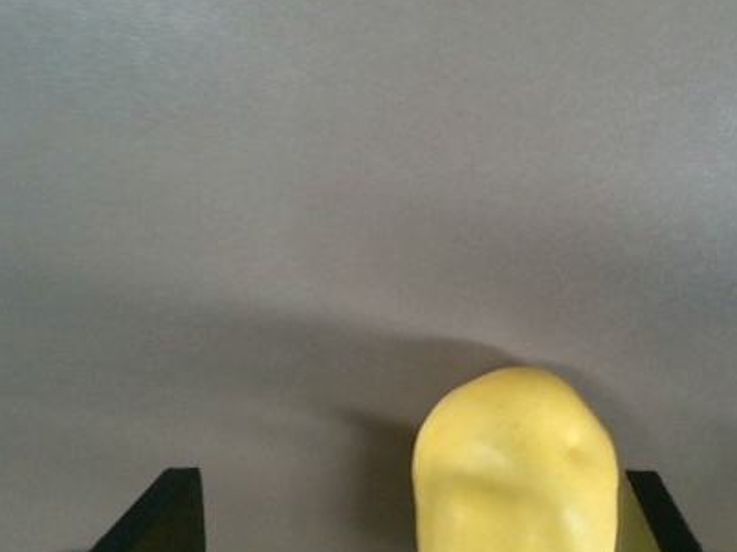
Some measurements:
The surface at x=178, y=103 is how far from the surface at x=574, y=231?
Approx. 12.0 cm.
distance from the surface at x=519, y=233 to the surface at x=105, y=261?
Approx. 12.1 cm.
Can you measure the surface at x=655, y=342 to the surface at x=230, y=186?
Approx. 13.6 cm.
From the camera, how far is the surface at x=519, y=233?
Approx. 20.8 cm.
